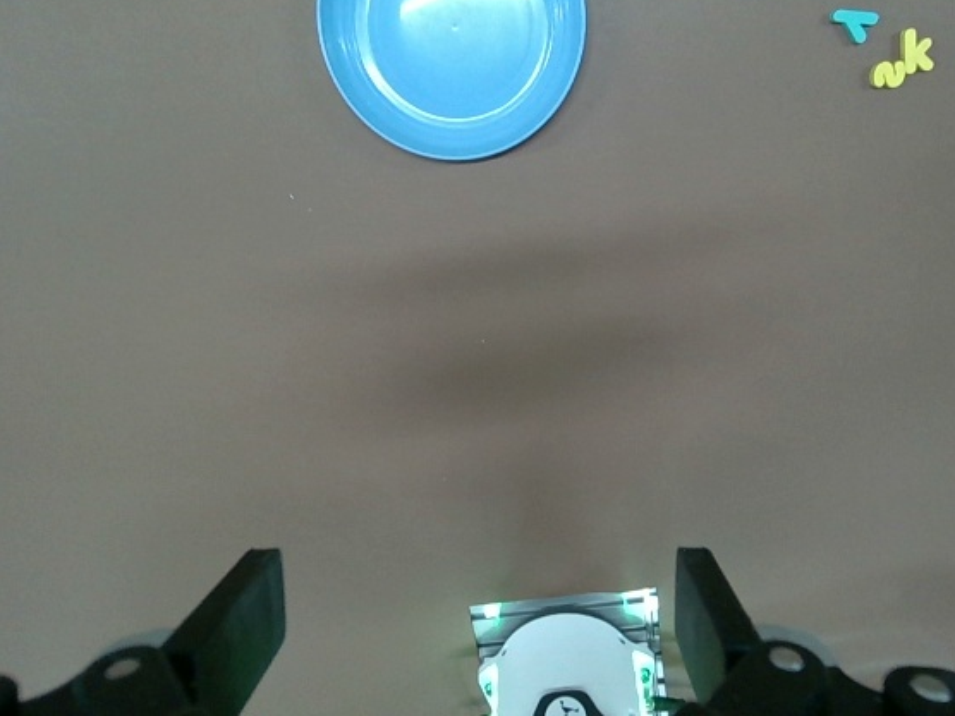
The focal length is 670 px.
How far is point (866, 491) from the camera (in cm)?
64.1
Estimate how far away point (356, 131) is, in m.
0.532
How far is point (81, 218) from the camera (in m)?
0.552
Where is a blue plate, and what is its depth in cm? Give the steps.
Location: (452, 16)
Endpoints: (318, 25), (584, 25)
Size in the image = 584 - 318 = 266 px
Real size ≈ 19.6 cm
Distance = focal length · real size / size in the image = 670 · 19.6 / 266 = 49.4 cm
